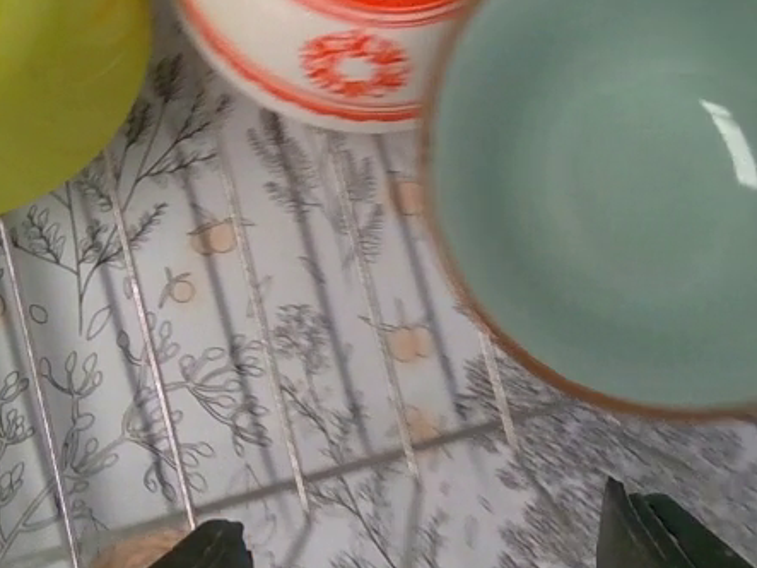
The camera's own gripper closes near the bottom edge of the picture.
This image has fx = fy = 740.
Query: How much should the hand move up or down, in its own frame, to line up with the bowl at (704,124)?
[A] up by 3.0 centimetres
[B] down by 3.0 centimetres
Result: A
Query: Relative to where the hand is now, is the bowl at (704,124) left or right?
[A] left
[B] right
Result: B
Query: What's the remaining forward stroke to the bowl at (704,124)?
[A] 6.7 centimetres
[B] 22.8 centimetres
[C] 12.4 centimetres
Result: C
